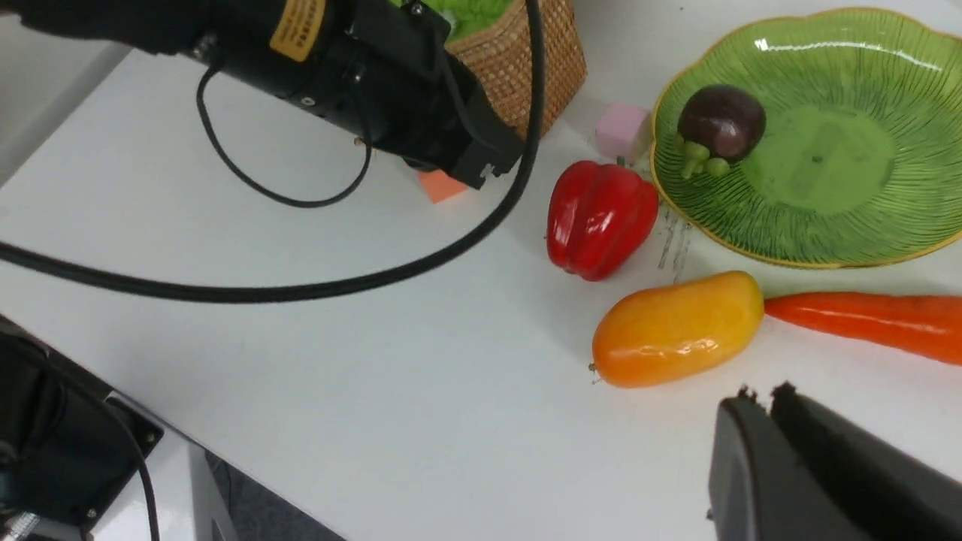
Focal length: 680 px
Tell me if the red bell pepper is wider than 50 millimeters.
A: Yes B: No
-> A
